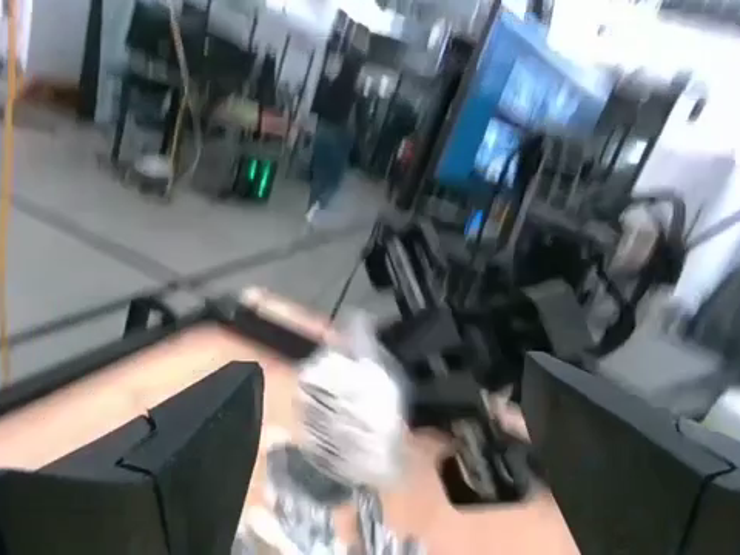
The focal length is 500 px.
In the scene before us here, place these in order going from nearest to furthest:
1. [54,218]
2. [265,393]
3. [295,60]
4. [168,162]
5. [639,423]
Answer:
[639,423], [265,393], [54,218], [168,162], [295,60]

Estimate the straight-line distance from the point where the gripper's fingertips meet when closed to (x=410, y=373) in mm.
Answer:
178

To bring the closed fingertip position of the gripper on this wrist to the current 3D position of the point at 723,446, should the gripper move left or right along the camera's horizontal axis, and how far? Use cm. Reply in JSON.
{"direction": "right", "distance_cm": 4.2}

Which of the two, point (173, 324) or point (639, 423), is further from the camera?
point (173, 324)

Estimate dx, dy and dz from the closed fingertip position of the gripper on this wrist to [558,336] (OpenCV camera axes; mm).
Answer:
(103, 14, 179)

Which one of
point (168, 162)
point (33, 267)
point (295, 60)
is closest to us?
point (33, 267)

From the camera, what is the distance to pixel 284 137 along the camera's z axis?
18.228 feet

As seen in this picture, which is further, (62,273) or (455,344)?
(62,273)

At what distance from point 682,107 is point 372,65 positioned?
304.6cm

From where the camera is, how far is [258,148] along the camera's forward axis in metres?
5.19

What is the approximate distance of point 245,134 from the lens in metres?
5.04

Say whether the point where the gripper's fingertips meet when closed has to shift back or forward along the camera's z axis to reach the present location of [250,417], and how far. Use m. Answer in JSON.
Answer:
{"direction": "back", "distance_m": 0.018}

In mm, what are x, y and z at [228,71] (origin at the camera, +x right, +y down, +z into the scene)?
(-1394, -2028, 4856)

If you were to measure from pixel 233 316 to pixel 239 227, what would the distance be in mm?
3649

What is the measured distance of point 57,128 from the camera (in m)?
5.19

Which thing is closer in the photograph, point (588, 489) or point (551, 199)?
point (588, 489)

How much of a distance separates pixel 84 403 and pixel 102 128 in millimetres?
6029

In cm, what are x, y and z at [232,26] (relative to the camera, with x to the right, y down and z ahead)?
(-138.2, -250.3, 492.2)

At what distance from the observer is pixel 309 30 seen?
17.467 ft

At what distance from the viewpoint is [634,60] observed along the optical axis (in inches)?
182.38

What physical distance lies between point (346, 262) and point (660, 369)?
3.30 metres

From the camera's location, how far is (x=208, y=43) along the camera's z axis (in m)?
4.62

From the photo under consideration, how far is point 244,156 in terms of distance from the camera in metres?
4.97

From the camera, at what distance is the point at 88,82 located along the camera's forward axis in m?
5.37

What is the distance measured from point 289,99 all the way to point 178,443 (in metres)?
5.85

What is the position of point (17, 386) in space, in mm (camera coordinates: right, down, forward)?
(-340, 105, 460)

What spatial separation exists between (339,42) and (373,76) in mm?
510
